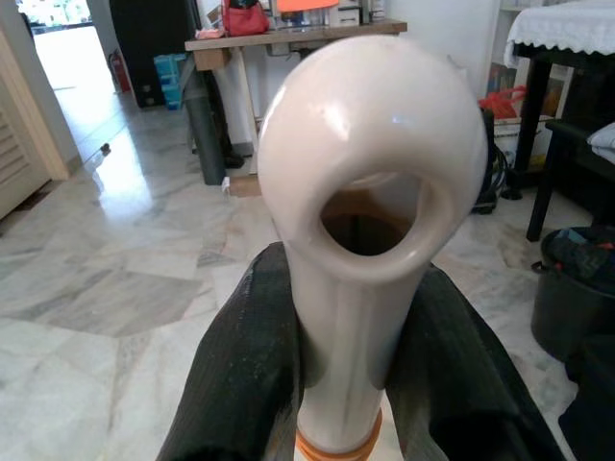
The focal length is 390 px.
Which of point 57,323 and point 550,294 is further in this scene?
point 57,323

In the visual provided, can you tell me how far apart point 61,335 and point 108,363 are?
212mm

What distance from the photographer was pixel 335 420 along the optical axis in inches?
3.43

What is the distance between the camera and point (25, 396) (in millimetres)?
978

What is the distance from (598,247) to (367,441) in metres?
1.087

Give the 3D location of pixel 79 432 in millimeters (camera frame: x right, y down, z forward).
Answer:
(-540, 465, 899)

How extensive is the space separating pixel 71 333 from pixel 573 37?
1.757 meters

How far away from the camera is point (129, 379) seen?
1.005m

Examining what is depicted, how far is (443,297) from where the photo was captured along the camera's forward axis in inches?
2.81

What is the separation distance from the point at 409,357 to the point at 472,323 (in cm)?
1.2

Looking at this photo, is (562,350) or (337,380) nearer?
(337,380)

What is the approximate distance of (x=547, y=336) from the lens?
0.983 m

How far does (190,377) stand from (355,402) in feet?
0.119

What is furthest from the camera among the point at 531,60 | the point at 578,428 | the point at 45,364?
the point at 531,60

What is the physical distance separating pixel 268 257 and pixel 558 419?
1.045m

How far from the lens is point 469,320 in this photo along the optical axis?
68mm

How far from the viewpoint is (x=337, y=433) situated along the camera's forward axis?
3.63 inches

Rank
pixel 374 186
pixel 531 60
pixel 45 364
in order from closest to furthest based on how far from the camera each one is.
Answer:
pixel 374 186, pixel 45 364, pixel 531 60

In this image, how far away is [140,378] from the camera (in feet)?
3.302

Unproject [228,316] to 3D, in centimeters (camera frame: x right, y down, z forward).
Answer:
(-1.5, 1.5, 6.8)

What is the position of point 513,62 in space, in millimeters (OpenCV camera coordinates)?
(758, -637, 1456)

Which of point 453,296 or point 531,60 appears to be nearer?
point 453,296

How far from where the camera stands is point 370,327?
63 millimetres
